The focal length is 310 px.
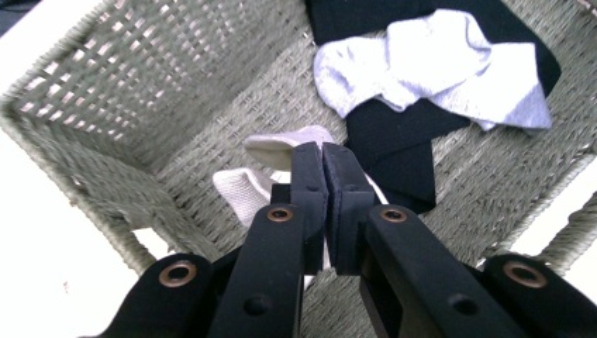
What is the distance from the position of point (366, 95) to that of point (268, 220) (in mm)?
192

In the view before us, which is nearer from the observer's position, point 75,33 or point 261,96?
point 75,33

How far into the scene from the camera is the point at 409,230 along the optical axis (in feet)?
0.23

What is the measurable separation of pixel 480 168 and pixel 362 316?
0.16m

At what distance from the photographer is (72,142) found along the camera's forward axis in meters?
0.19

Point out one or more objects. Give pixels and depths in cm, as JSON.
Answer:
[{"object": "white sock", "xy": [435, 69], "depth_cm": 23.9}, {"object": "black sock", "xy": [393, 144], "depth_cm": 24.7}]

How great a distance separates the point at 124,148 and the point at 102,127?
0.03 metres

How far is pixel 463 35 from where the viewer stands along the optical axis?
0.25 metres

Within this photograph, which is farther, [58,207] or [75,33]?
[58,207]

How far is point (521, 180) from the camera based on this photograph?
23.1cm

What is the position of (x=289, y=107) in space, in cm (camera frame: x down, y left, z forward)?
(-5.4, 0.8, 26.8)

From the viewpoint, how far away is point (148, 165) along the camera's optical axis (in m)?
0.26

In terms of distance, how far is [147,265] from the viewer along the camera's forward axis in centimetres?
15.0

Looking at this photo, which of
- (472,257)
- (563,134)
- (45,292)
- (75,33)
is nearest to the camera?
(75,33)

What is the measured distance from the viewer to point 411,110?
0.817ft

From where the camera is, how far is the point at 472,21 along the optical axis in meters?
0.26

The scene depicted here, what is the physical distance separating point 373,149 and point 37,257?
1.004 feet

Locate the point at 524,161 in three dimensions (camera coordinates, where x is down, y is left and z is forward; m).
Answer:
(-0.007, -0.188, 0.252)
